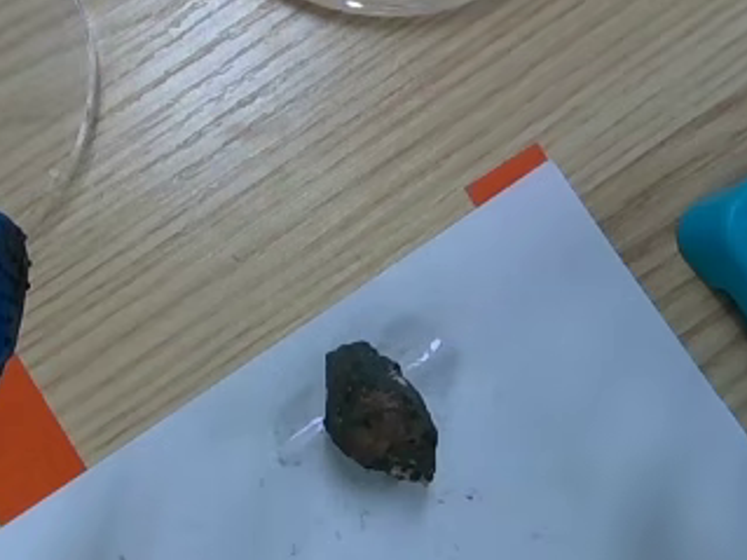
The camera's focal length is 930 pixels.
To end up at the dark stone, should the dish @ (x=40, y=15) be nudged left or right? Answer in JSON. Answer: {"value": "right"}
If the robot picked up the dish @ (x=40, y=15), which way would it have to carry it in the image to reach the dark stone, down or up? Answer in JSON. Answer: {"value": "down"}
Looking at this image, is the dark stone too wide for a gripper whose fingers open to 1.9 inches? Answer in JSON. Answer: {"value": false}
